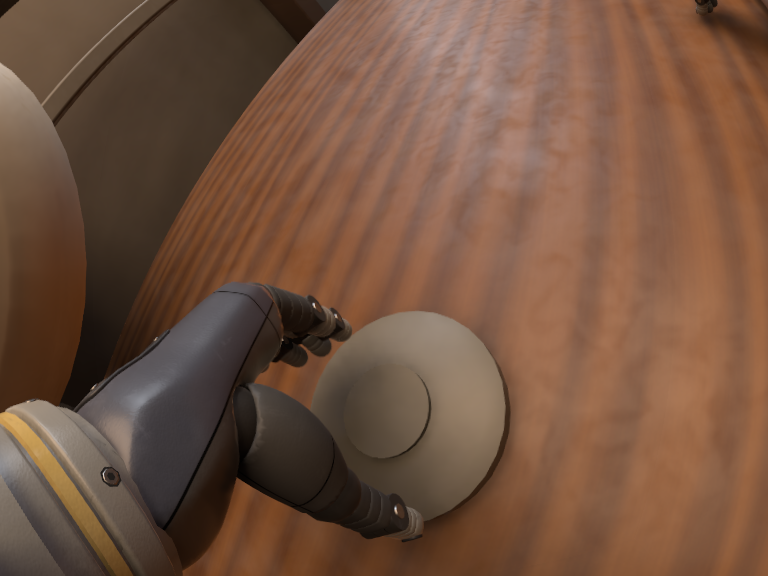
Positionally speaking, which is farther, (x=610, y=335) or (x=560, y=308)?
(x=560, y=308)

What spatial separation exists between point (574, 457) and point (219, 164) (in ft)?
2.505

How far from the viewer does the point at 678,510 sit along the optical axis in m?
0.125

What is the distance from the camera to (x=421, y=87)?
42.1 cm

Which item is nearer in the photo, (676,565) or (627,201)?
(676,565)

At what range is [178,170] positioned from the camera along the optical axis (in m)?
1.165

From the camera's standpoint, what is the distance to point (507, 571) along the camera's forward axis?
0.517ft

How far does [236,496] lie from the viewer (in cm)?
27.8

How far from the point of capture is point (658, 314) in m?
0.179

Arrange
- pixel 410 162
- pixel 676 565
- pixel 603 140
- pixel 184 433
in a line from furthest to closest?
pixel 410 162 → pixel 603 140 → pixel 676 565 → pixel 184 433

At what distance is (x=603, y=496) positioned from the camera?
15.3cm

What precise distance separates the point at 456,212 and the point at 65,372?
1.540ft

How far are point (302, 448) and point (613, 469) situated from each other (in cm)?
16.9

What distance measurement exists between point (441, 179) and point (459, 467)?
0.242 m

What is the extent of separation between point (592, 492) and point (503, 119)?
0.318 meters

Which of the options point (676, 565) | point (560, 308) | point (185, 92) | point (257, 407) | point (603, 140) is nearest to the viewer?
point (257, 407)

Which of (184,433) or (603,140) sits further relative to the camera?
(603,140)

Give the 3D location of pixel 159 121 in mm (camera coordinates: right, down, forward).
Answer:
(-807, -598, 1070)

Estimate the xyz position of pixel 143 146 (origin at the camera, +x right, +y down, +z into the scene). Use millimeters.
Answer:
(-838, -493, 1038)

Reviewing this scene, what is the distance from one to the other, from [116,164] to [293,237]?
1036mm

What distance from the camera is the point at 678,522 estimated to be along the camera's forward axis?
122 millimetres

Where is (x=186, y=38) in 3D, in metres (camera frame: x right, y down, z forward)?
(-0.774, -0.978, 1.078)

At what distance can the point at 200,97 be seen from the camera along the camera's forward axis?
1.187 meters
